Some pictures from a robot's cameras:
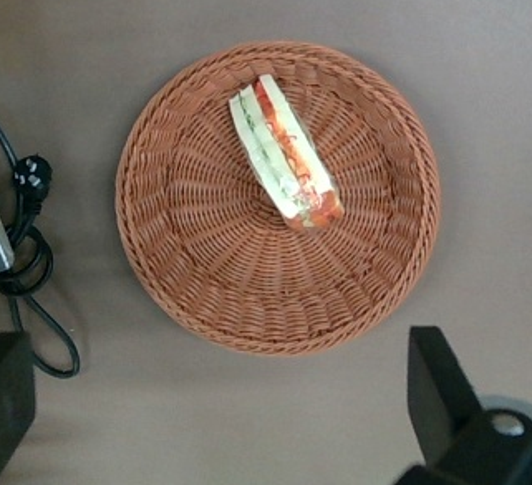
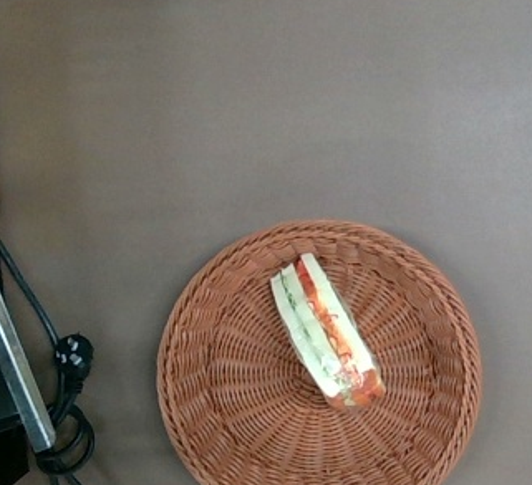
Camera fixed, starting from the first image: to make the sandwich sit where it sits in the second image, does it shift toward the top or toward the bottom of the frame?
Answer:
toward the bottom
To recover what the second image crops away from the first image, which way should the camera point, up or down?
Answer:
down
